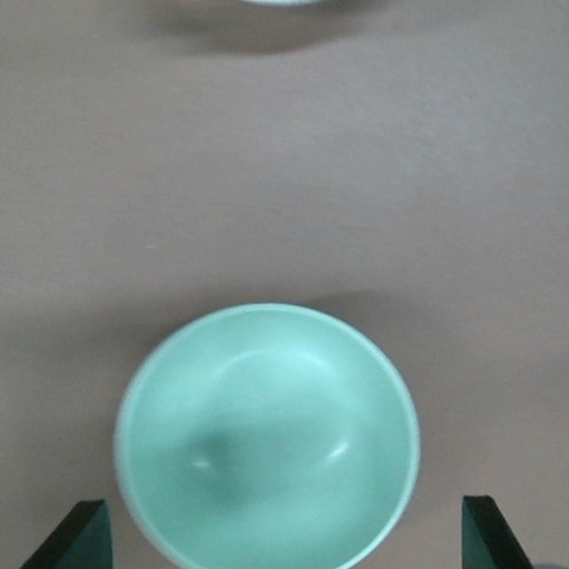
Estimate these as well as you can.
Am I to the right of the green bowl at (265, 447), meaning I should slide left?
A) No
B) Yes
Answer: B)
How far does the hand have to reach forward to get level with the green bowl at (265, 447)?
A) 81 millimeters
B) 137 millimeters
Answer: B)
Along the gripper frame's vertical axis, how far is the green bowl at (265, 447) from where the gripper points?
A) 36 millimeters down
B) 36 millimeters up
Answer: A)
